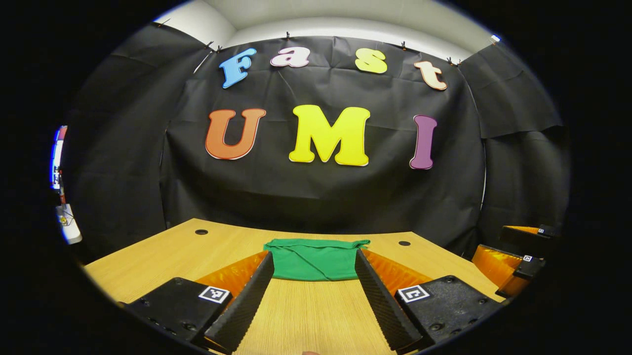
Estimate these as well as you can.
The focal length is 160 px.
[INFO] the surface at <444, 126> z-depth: 59 cm
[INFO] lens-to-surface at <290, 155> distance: 69 cm
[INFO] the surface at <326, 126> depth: 66 cm
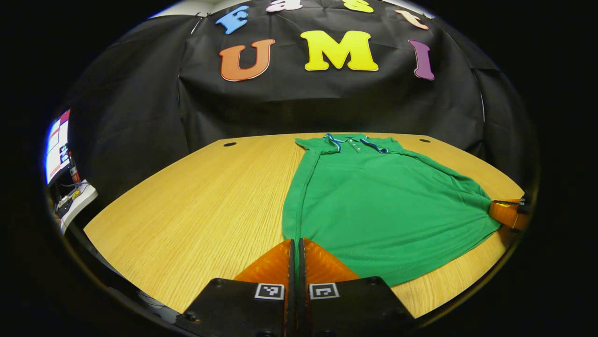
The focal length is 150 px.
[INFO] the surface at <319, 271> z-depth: 8 cm
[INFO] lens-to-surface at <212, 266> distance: 11 cm
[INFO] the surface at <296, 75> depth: 58 cm
